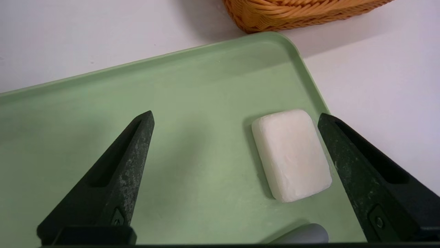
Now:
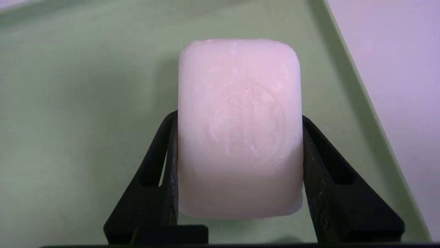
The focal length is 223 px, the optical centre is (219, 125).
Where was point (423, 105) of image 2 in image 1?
[366, 130]
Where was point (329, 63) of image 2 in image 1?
[311, 104]
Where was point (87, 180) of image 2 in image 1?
[162, 185]
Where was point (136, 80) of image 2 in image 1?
[192, 113]
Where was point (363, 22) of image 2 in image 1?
[327, 79]
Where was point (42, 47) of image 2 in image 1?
[124, 90]
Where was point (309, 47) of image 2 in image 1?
[299, 94]
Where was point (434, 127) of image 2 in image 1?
[373, 143]
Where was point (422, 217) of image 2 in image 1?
hidden
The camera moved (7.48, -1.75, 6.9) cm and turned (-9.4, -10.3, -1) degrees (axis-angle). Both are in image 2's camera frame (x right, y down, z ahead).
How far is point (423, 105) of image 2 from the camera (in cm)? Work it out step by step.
Same point in image 1: (366, 130)
Lens distortion: small
Corrected for the turn = (366, 130) rotated by (9.4, 10.3, 1) degrees = (434, 94)
Disparity in x = 434 − 423 = 11 px
Pixels from centre = 434 − 219 = 215 px
Depth = (focal length × move right − pixels from centre × move ahead) / disparity = (223 × 7.48 − 215 × 6.9) / 11 = (1668.04 − 1483.5) / 11 = 184.54 / 11 = 16.8 cm
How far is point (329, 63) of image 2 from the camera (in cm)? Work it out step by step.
Same point in image 1: (311, 104)
Lens distortion: small
Corrected for the turn = (311, 104) rotated by (9.4, 10.3, 1) degrees = (367, 64)
Disparity in x = 367 − 329 = 38 px
Pixels from centre = 367 − 219 = 148 px
Depth = (focal length × move right − pixels from centre × move ahead) / disparity = (223 × 7.48 − 148 × 6.9) / 38 = (1668.04 − 1021.2) / 38 = 646.84 / 38 = 17.0 cm
